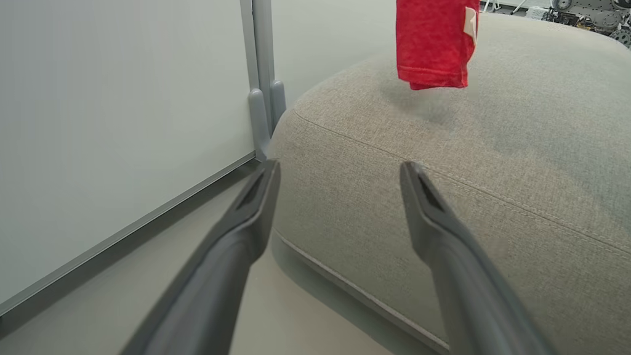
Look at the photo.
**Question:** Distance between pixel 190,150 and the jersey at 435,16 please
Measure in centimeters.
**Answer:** Just about 50.7 centimeters.

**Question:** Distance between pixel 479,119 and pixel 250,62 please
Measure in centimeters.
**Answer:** Just about 48.5 centimeters.

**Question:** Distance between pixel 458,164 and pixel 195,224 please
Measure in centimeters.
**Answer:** Just about 56.0 centimeters.

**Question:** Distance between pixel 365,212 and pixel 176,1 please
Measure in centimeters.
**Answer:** Just about 44.6 centimeters.

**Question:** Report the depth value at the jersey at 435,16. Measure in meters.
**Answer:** I'd estimate 0.278 meters.

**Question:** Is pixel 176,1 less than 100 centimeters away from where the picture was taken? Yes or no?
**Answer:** Yes

